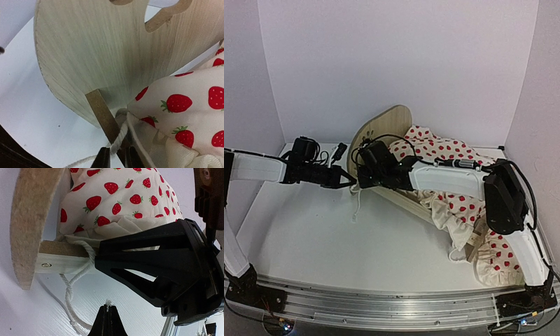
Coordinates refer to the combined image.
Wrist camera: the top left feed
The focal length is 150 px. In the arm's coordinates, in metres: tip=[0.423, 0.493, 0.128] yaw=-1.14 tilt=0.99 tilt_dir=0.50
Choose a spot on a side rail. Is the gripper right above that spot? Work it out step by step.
Side rail: at (101, 114)
Where the gripper would land: (118, 153)
Error right in the image ≈ -0.012 m
Error up in the image ≈ 0.029 m
Image right, in the arm's axes = (cos(yaw), sin(yaw)) = (cos(-1.14), sin(-1.14)) = (0.418, -0.909)
Image up, in the arm's axes = (-sin(yaw), cos(yaw)) = (0.909, 0.418)
Move = error right × image right + error up × image up = -0.012 × (0.418, -0.909) + 0.029 × (0.909, 0.418) = (0.021, 0.023) m
Target = tip + move = (0.423, 0.493) + (0.021, 0.023) = (0.444, 0.516) m
Distance to move = √(0.021² + 0.023²) = 0.031 m
Lined up (within 0.02 m)? 0.031 ≥ 0.02, so no
